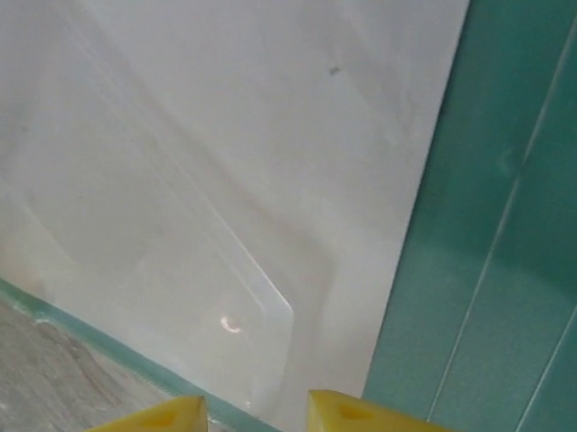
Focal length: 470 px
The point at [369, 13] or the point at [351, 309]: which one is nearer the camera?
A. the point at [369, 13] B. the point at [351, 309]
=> A
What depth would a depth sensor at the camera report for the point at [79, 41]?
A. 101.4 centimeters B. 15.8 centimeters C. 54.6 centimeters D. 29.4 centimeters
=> B
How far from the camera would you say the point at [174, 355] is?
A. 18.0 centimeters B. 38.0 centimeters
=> A
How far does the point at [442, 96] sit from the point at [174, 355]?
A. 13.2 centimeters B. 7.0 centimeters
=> A
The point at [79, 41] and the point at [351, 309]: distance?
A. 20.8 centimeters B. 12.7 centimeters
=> B
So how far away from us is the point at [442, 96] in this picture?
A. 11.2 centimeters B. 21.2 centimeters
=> A
